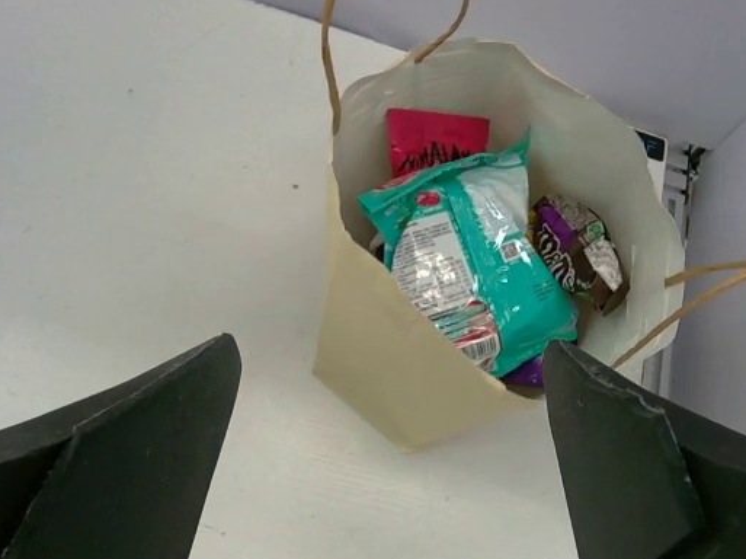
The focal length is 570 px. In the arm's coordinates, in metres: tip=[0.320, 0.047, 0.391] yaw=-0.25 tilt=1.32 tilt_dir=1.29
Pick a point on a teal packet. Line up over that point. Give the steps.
Teal packet: at (464, 270)
Going straight down, the gripper lands at: (349, 484)
Error right in the image ≈ 0.061 m
Error up in the image ≈ 0.114 m
Image right, in the arm's axes = (cos(yaw), sin(yaw)) = (cos(-0.25), sin(-0.25)) = (0.969, -0.247)
Image up, in the arm's axes = (-sin(yaw), cos(yaw)) = (0.247, 0.969)
Move = error right × image right + error up × image up = 0.061 × (0.969, -0.247) + 0.114 × (0.247, 0.969) = (0.087, 0.095) m
Target = tip + move = (0.320, 0.047) + (0.087, 0.095) = (0.407, 0.142) m
Length of the move = √(0.087² + 0.095²) = 0.129 m
Already lined up (within 0.02 m)? 0.129 ≥ 0.02, so no
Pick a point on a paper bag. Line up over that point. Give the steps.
Paper bag: at (361, 323)
Going straight down, the gripper lands at: (349, 484)
Error right in the image ≈ -0.002 m
Error up in the image ≈ 0.073 m
Image right, in the arm's axes = (cos(yaw), sin(yaw)) = (cos(-0.25), sin(-0.25)) = (0.969, -0.247)
Image up, in the arm's axes = (-sin(yaw), cos(yaw)) = (0.247, 0.969)
Move = error right × image right + error up × image up = -0.002 × (0.969, -0.247) + 0.073 × (0.247, 0.969) = (0.016, 0.071) m
Target = tip + move = (0.320, 0.047) + (0.016, 0.071) = (0.336, 0.118) m
Length of the move = √(0.016² + 0.071²) = 0.073 m
Already lined up (within 0.02 m)? 0.073 ≥ 0.02, so no
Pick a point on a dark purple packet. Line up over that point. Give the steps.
Dark purple packet: at (575, 249)
Going straight down, the gripper lands at: (349, 484)
Error right in the image ≈ 0.135 m
Error up in the image ≈ 0.131 m
Image right, in the arm's axes = (cos(yaw), sin(yaw)) = (cos(-0.25), sin(-0.25)) = (0.969, -0.247)
Image up, in the arm's axes = (-sin(yaw), cos(yaw)) = (0.247, 0.969)
Move = error right × image right + error up × image up = 0.135 × (0.969, -0.247) + 0.131 × (0.247, 0.969) = (0.163, 0.094) m
Target = tip + move = (0.320, 0.047) + (0.163, 0.094) = (0.483, 0.141) m
Length of the move = √(0.163² + 0.094²) = 0.188 m
Already lined up (within 0.02 m)? 0.188 ≥ 0.02, so no
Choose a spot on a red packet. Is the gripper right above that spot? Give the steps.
Red packet: at (438, 144)
Going straight down, the gripper lands at: (349, 484)
Error right in the image ≈ 0.043 m
Error up in the image ≈ 0.202 m
Image right, in the arm's axes = (cos(yaw), sin(yaw)) = (cos(-0.25), sin(-0.25)) = (0.969, -0.247)
Image up, in the arm's axes = (-sin(yaw), cos(yaw)) = (0.247, 0.969)
Move = error right × image right + error up × image up = 0.043 × (0.969, -0.247) + 0.202 × (0.247, 0.969) = (0.092, 0.185) m
Target = tip + move = (0.320, 0.047) + (0.092, 0.185) = (0.412, 0.232) m
Length of the move = √(0.092² + 0.185²) = 0.207 m
Lined up (within 0.02 m)? 0.207 ≥ 0.02, so no
